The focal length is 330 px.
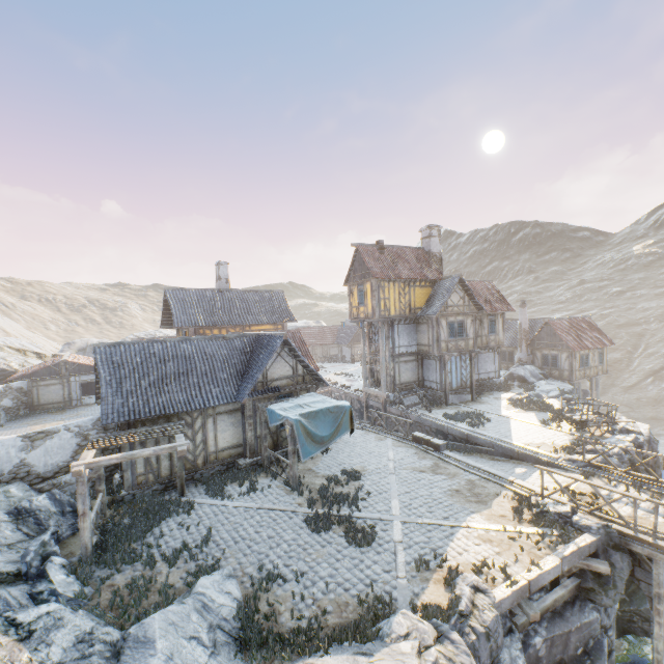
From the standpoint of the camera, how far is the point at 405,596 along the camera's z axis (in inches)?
327

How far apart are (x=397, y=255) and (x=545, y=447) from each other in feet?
55.7

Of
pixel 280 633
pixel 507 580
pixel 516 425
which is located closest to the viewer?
pixel 280 633

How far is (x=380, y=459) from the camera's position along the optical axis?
54.0 ft

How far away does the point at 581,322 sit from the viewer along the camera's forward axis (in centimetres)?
3522

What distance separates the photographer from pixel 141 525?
11.5 metres

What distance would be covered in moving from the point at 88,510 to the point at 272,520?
5.66m

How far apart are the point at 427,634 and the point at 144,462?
12.1 m

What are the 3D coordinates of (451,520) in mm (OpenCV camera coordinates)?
(4086, 6421, 11320)

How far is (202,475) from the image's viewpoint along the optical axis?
15148 millimetres

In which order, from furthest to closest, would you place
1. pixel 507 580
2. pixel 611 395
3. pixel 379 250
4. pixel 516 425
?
pixel 611 395
pixel 379 250
pixel 516 425
pixel 507 580

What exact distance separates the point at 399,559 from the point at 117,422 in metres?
11.3

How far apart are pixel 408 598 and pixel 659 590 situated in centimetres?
768

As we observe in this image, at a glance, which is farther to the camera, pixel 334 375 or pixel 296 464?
pixel 334 375

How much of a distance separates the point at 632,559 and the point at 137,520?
53.1 feet

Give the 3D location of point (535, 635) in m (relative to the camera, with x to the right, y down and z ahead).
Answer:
(5.40, 8.04, 8.80)

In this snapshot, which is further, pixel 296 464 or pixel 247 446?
pixel 247 446

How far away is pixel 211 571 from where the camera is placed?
9242 mm

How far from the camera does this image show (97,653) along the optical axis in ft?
20.4

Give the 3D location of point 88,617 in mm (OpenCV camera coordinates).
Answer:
(-5009, 5885, 6836)

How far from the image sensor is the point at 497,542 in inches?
399

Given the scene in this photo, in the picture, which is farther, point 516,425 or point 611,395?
point 611,395

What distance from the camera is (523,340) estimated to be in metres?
35.4
